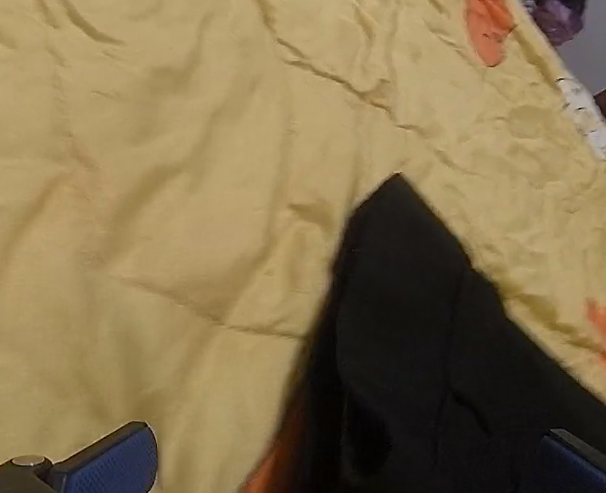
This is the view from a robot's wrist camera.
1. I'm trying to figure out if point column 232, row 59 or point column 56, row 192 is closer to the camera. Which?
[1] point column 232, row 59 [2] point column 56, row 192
2
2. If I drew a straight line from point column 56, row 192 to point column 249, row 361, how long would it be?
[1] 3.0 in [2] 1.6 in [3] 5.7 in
1
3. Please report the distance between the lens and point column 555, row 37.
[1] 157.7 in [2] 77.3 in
2
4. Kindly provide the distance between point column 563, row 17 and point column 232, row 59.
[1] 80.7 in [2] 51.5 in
1
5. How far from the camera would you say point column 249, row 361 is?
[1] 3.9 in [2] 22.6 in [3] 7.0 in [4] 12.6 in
3
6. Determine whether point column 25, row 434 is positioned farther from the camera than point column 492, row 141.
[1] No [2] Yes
1
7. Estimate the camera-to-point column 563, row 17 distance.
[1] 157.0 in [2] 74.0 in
2
